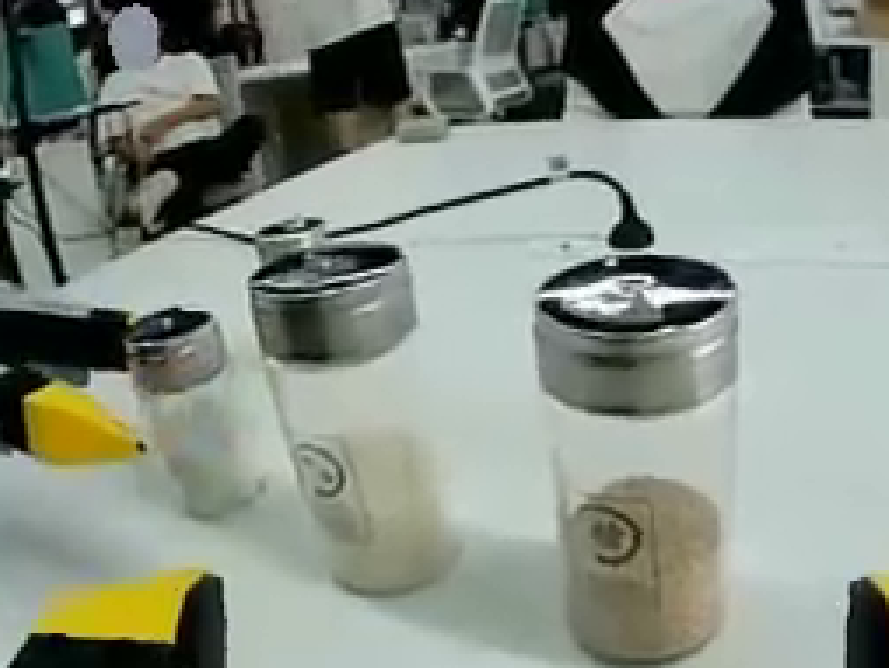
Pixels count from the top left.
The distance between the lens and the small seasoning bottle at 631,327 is 17.1 centimeters.
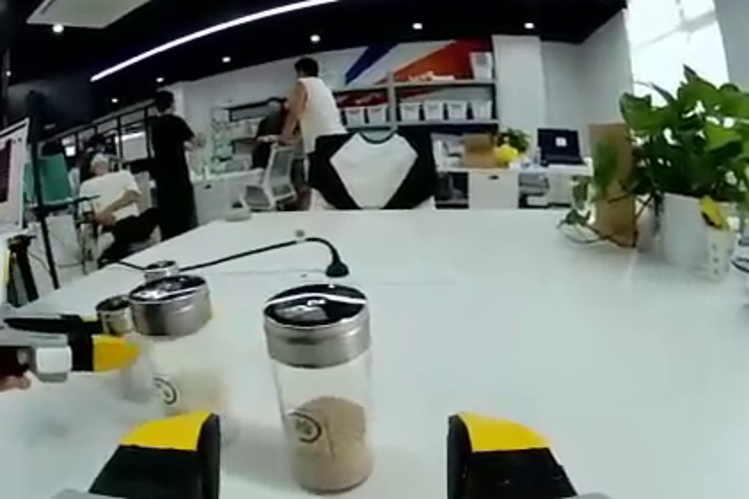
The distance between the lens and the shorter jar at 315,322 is 16.7 centimeters.
